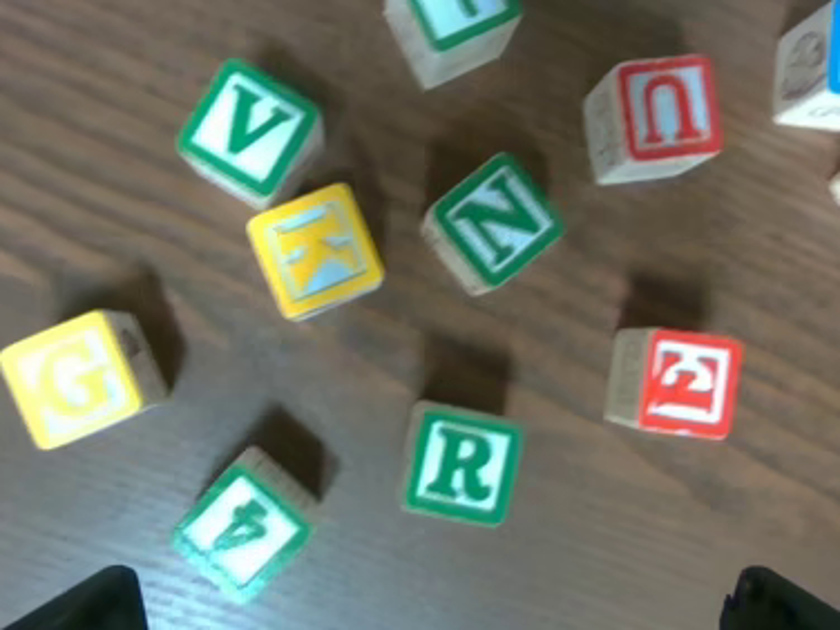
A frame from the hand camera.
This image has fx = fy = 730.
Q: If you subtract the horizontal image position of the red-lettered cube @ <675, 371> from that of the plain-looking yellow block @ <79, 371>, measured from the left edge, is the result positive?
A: no
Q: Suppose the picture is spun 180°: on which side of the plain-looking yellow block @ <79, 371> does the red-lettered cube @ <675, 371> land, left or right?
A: left
